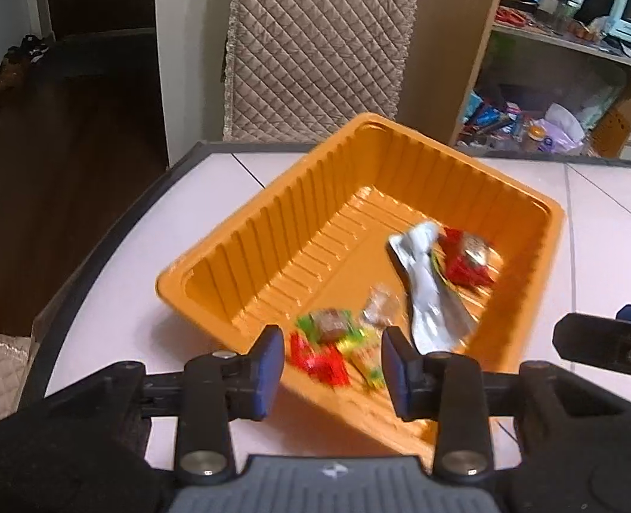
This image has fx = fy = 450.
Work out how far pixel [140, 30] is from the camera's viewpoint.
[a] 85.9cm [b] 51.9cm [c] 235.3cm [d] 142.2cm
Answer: c
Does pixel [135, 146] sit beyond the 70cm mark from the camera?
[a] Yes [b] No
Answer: a
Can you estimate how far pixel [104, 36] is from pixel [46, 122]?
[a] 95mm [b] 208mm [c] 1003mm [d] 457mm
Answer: c
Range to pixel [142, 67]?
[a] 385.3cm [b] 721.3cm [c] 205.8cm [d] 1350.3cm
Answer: c
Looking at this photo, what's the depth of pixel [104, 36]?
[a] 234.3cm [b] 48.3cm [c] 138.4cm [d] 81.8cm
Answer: a
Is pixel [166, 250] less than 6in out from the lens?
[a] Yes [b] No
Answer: b
